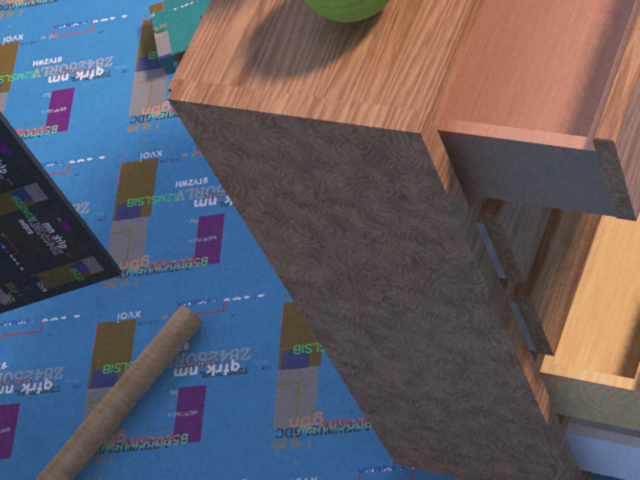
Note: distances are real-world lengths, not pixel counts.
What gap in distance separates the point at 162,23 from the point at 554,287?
685 millimetres

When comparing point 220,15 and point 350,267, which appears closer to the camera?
point 220,15

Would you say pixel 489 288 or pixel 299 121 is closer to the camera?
pixel 299 121

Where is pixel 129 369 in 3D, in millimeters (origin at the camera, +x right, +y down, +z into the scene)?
(-163, 111, 1444)

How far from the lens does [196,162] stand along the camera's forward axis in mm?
1579

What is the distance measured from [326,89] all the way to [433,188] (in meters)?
0.08

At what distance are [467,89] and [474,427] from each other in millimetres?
305

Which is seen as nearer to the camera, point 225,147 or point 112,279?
point 225,147

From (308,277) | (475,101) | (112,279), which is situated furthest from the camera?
(112,279)

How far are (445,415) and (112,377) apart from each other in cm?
37.5

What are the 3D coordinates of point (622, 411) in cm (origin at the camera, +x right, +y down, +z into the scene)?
(20.8, 11.8, 115.8)

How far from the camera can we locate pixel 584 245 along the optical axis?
1.14 m

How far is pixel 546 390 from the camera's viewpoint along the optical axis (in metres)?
1.15

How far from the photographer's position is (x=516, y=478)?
4.182 feet

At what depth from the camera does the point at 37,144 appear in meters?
1.65

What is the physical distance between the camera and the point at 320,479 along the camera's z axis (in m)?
1.36

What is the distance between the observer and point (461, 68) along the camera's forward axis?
1.02 m

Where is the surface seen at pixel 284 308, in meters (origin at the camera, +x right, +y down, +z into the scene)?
(-0.031, 0.059, 1.458)

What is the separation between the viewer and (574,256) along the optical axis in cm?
112.3

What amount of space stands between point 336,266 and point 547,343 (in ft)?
0.50

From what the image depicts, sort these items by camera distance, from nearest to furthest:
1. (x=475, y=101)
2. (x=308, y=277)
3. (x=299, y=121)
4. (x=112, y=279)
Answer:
(x=299, y=121) → (x=475, y=101) → (x=308, y=277) → (x=112, y=279)

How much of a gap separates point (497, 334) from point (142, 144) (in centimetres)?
63.2

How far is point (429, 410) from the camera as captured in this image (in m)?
1.22
